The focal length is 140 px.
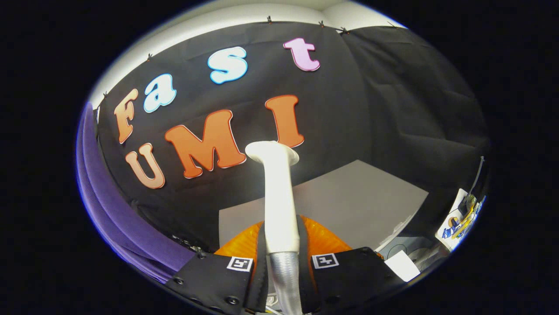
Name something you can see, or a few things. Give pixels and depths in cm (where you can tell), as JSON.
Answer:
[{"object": "white paper sheet", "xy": [401, 265]}, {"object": "white garment steamer handle", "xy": [280, 205], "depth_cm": 12.6}, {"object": "grey ribbed hose", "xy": [285, 280]}, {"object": "purple garment", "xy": [109, 205]}]

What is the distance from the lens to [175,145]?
1.911 ft

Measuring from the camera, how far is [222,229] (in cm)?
31.7

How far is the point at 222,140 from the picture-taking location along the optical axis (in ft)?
2.160

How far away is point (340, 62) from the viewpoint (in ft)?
2.167

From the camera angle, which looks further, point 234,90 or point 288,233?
point 234,90

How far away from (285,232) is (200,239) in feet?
3.979

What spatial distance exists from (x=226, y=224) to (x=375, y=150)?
3.458 feet

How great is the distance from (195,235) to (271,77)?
134.5 cm

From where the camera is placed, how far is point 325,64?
648 mm

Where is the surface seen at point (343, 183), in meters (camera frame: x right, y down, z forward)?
(0.178, 0.069, 0.399)

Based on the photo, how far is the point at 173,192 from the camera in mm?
671

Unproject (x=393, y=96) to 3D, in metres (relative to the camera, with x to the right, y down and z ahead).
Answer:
(0.715, -0.501, 0.612)

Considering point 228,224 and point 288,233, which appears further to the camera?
point 228,224

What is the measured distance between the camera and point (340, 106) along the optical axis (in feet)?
2.571

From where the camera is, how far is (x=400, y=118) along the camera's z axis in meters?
0.644

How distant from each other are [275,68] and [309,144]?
53.8 centimetres

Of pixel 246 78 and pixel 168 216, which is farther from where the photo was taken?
pixel 168 216
